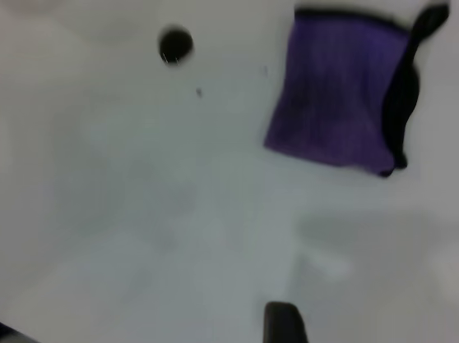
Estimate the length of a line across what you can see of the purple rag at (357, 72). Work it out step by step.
Physical span: about 12.0 cm
Edges: (335, 165), (371, 16)
Span in the image = sqrt((371 - 335)^2 + (165 - 16)^2) = 153 px
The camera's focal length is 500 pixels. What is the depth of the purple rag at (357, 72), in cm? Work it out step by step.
Distance = focal length * physical span / span in the image = 500 * 12.0 / 153 = 39.2 cm
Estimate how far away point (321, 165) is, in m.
0.386
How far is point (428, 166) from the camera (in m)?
0.370
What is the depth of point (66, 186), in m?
0.425
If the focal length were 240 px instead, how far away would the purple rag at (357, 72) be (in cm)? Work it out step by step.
Distance = focal length * physical span / span in the image = 240 * 12.0 / 153 = 18.8 cm
